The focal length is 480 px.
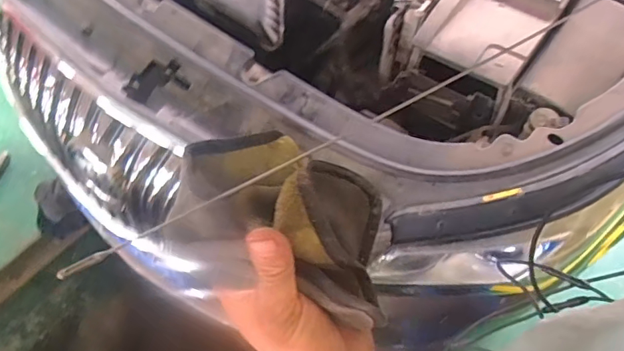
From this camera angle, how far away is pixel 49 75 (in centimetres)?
94.7

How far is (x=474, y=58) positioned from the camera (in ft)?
3.110

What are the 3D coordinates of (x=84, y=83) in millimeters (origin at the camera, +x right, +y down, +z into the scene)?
(-420, -167, 887)

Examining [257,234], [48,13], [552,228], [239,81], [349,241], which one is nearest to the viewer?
[257,234]

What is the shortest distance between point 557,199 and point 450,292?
0.245 m

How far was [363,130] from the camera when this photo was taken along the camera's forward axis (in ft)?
2.871

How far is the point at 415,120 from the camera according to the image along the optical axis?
1.063 meters

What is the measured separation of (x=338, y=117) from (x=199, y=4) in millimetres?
438

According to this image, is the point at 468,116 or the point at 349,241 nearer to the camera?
the point at 349,241

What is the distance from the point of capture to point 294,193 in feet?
0.940

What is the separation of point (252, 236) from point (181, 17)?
83.9 centimetres

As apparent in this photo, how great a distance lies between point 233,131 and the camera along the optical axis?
2.959ft

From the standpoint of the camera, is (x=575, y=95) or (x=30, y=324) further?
(x=30, y=324)

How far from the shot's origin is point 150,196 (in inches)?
35.49

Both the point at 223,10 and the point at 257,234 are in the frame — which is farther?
the point at 223,10

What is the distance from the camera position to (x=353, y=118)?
88.7 cm

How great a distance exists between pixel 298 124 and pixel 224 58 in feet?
0.676

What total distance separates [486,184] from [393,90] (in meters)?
0.311

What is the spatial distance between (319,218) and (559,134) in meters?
0.707

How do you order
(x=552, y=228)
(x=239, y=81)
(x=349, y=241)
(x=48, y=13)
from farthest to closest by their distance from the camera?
(x=48, y=13), (x=239, y=81), (x=552, y=228), (x=349, y=241)

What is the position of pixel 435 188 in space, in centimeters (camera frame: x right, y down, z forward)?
(20.5, 2.5, 82.4)

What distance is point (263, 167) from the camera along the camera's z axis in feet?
1.046

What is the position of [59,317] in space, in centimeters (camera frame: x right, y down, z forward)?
(-95.5, 53.6, 172.8)
